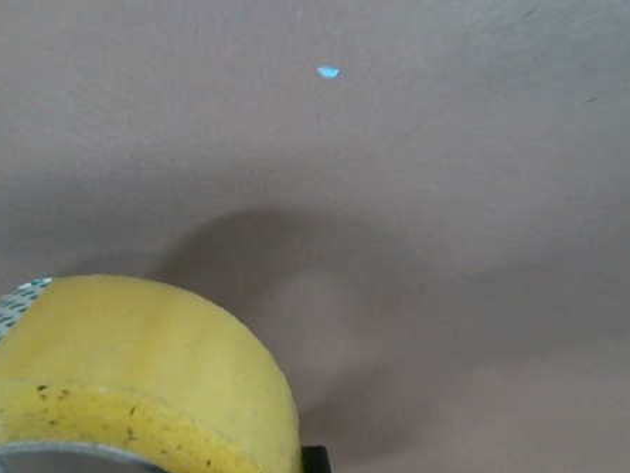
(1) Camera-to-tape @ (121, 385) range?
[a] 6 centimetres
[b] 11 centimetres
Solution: b
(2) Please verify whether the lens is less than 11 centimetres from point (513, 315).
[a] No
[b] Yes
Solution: a
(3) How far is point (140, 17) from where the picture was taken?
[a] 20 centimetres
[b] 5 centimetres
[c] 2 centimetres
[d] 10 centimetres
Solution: a
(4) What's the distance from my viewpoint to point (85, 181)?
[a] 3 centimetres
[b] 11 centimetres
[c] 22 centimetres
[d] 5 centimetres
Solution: c
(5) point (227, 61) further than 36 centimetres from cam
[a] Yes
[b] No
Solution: b
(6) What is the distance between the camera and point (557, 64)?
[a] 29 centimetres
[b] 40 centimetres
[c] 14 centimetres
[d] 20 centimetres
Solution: d
